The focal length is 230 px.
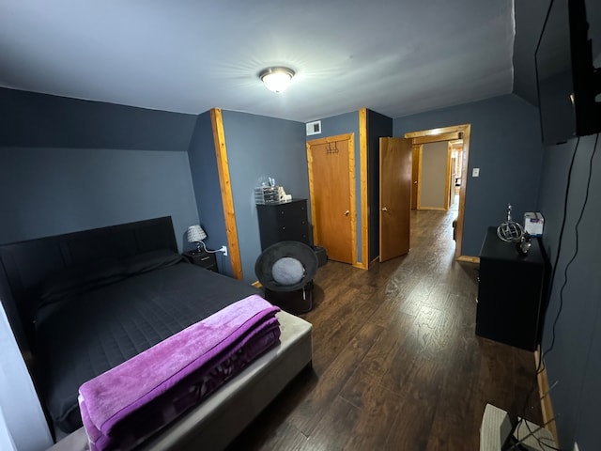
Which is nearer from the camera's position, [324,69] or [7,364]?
[7,364]

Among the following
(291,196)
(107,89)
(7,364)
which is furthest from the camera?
(291,196)

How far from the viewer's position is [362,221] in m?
3.52

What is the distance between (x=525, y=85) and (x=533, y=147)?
38.8 inches

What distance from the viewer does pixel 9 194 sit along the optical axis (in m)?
2.05

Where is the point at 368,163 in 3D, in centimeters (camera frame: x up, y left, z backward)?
(87, -97, -331)

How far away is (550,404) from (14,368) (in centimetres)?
273

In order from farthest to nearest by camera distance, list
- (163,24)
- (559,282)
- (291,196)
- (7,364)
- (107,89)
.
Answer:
(291,196), (107,89), (559,282), (163,24), (7,364)

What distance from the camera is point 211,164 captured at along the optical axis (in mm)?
2896

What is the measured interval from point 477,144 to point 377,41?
8.58 feet

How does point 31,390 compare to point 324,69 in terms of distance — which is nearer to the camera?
point 31,390

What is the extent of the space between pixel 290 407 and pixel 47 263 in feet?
8.61

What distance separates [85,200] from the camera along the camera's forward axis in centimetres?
245

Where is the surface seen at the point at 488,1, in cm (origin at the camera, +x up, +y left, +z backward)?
(112, -94, -117)

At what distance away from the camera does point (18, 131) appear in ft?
6.57

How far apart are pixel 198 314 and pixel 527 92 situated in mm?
3866

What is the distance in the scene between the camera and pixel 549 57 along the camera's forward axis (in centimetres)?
101

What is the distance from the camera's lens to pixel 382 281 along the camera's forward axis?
10.4 feet

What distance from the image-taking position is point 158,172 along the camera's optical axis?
2975 millimetres

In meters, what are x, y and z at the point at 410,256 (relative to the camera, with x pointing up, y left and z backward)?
(-0.52, -1.88, -3.97)

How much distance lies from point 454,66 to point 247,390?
2783 mm

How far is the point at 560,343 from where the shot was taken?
1348 mm

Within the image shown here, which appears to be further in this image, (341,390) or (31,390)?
(341,390)
